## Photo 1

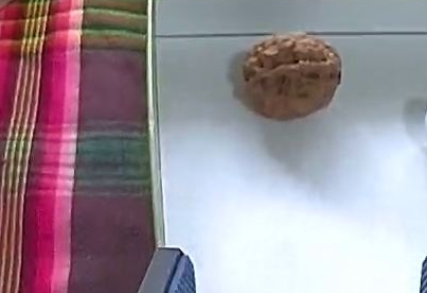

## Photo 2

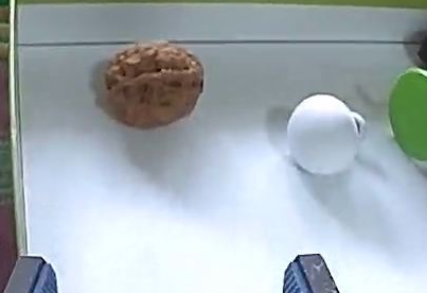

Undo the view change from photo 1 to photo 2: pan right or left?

left

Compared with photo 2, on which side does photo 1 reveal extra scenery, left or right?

left

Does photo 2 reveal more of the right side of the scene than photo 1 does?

yes

